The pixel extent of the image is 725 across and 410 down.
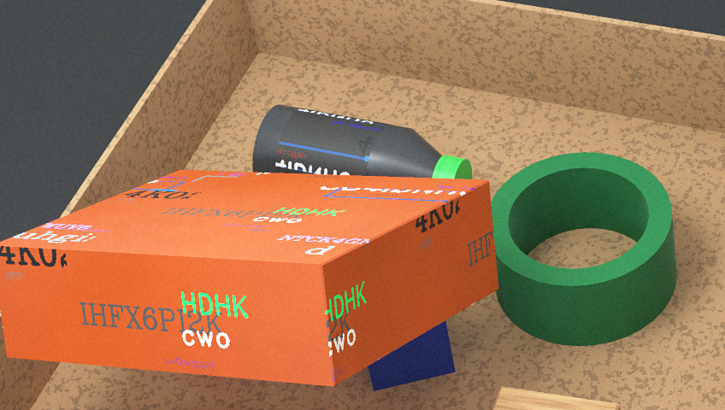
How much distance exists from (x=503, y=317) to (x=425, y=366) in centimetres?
5.9

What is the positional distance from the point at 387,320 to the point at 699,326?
0.749ft

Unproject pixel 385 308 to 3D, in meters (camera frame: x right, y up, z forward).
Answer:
(0.011, -0.049, 1.093)

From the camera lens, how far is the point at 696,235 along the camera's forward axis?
129.6 cm

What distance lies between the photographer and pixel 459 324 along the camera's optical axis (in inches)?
50.23

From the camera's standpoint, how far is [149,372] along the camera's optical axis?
4.216ft

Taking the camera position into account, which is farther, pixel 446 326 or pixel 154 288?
pixel 446 326

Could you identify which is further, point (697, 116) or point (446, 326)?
point (697, 116)

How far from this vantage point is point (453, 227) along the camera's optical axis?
1.146 m

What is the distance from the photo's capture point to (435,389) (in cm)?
124.5

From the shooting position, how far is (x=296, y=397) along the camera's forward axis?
125.6 cm

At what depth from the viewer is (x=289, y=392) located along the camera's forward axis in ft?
4.131

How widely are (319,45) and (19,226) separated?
21.6cm

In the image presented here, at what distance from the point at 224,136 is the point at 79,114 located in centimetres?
10.3

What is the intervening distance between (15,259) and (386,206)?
184 mm

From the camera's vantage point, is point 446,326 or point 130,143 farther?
point 130,143

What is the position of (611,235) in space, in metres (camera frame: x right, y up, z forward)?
(0.140, -0.017, 1.306)

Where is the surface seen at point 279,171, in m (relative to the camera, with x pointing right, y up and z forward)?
(-0.047, 0.019, 1.331)

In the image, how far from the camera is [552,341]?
125.5 cm

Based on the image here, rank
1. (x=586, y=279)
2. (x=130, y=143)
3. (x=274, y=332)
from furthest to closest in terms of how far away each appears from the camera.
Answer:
(x=130, y=143) > (x=586, y=279) > (x=274, y=332)

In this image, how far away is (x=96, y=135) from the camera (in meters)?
1.437

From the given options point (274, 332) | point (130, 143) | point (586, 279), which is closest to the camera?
point (274, 332)

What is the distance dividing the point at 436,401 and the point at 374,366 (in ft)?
0.126
